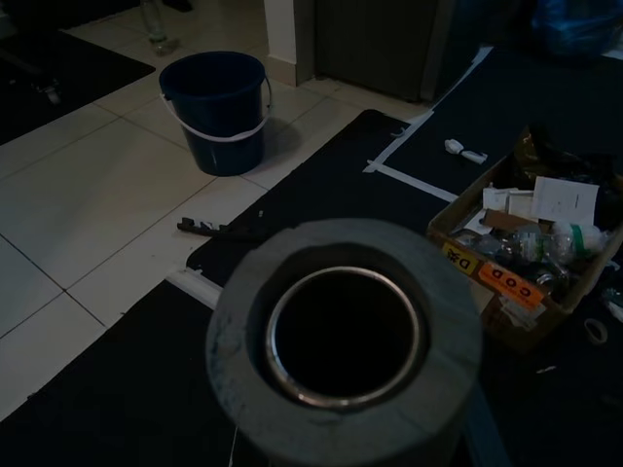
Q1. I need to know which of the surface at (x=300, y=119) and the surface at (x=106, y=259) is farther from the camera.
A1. The surface at (x=300, y=119) is the more distant one.

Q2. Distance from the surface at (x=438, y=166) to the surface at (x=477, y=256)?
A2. My estimate is 22.1 inches.

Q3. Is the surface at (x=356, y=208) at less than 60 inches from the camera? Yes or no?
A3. Yes

